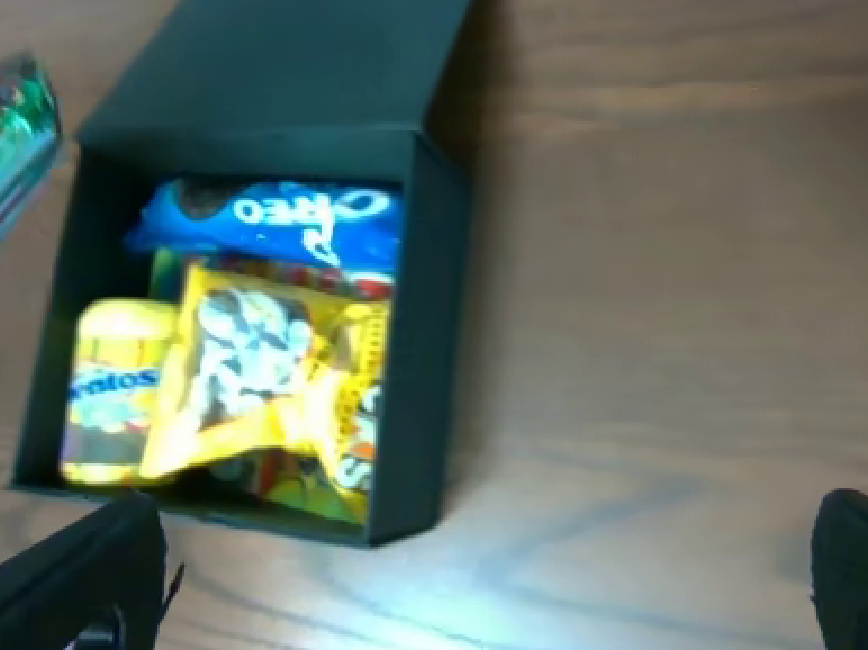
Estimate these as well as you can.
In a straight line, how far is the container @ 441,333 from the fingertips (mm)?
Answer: 270mm
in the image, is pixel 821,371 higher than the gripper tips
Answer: yes
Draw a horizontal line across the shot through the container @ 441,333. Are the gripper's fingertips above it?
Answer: no
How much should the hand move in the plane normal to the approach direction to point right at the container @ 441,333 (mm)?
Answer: 19mm left and 103mm down
